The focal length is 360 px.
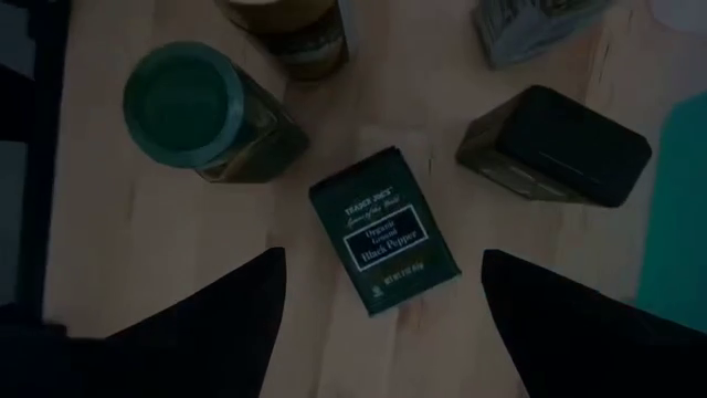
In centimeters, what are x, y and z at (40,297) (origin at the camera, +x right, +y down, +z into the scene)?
(-22.3, 6.8, 25.0)

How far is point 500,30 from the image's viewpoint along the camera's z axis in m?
0.19

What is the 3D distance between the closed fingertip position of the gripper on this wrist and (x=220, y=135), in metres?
0.07

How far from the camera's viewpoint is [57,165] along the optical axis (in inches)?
9.57

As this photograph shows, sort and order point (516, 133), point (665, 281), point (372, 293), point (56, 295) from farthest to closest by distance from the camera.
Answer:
point (56, 295) → point (665, 281) → point (372, 293) → point (516, 133)

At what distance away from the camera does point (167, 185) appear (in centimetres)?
23.9

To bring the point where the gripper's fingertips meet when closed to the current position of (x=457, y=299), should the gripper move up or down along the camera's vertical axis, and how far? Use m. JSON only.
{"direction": "down", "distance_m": 0.045}

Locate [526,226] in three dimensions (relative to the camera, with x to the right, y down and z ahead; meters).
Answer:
(0.107, 0.016, 0.227)

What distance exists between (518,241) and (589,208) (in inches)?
1.91

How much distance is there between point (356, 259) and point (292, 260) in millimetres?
56

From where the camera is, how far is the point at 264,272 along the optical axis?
0.09m

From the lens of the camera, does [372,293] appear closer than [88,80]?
Yes

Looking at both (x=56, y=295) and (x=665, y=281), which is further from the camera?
(x=56, y=295)

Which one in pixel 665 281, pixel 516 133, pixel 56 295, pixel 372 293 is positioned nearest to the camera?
pixel 516 133

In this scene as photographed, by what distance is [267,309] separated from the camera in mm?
88

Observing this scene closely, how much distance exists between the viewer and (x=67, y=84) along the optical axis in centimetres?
24.0

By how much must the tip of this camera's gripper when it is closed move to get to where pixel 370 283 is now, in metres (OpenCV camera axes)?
(-0.003, 0.027, 0.091)

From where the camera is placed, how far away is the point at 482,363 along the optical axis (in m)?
0.23

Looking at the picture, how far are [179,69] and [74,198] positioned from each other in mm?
182

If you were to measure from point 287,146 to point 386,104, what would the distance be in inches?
2.93

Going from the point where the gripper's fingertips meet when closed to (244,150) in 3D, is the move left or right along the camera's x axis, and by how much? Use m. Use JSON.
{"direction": "left", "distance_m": 0.057}

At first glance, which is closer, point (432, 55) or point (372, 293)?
point (372, 293)

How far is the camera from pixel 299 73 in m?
0.20

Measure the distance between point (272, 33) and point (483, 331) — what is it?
21.1 cm

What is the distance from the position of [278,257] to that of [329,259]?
13.8cm

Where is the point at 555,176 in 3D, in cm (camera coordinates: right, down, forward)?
(8.2, -1.0, 14.8)

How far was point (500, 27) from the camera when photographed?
7.44 inches
